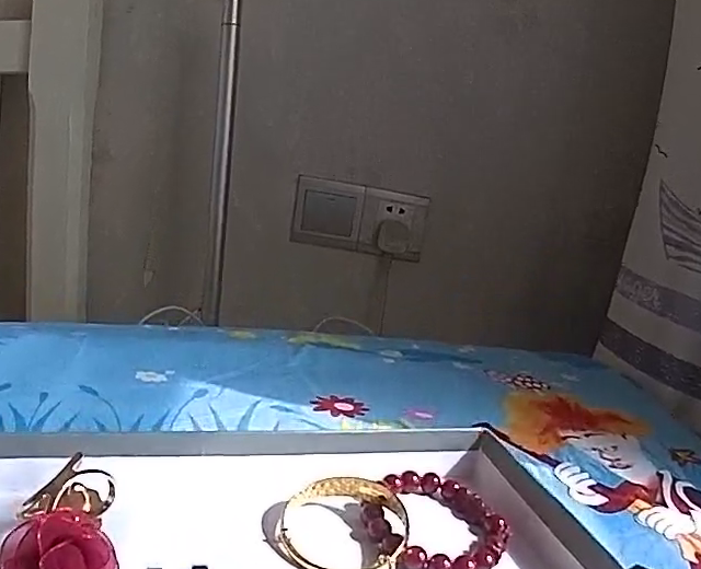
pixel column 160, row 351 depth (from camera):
473 millimetres
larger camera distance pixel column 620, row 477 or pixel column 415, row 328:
pixel column 415, row 328
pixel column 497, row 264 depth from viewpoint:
927 millimetres
